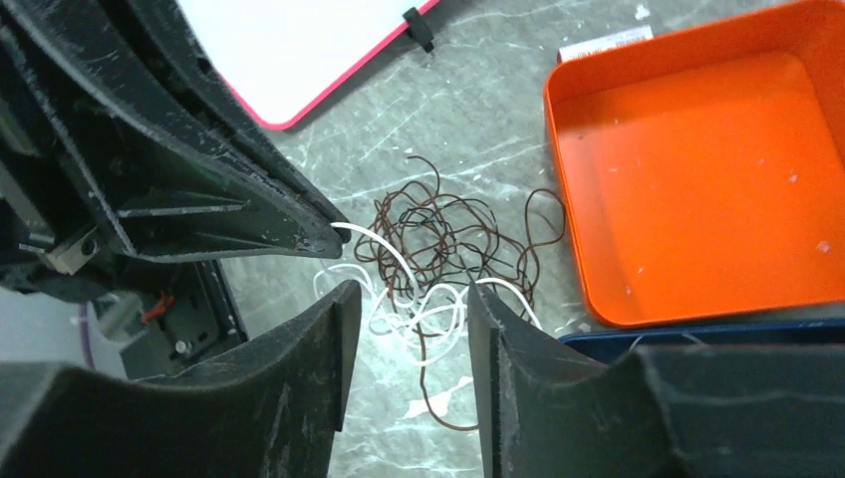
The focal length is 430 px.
Which way, left or right, is the correct direction to pan the camera to centre the orange tray seen at (697, 115)?
A: left
B: right
Answer: B
To shove the orange tray seen at (697, 115) toward the middle of the image, which side of it do you press on, right or left?
A: left
B: right
Answer: B
